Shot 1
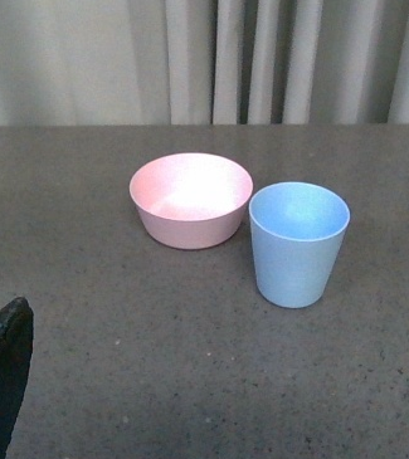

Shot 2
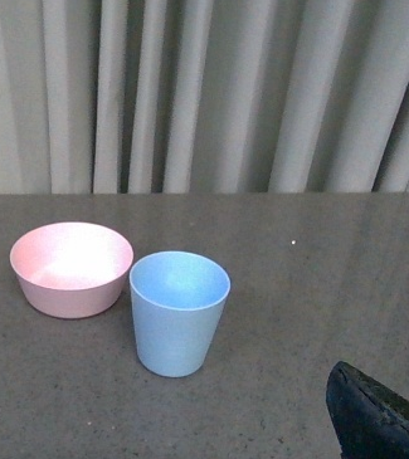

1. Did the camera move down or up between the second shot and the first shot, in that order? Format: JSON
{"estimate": "down"}
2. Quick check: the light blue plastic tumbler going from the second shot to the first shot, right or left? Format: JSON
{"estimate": "right"}
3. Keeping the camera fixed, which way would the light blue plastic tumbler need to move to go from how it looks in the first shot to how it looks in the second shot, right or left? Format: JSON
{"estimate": "left"}
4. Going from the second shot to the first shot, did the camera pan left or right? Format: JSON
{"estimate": "left"}
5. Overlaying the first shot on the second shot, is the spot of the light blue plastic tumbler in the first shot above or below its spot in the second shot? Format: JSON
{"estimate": "above"}
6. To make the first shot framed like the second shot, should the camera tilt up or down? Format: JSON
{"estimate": "up"}
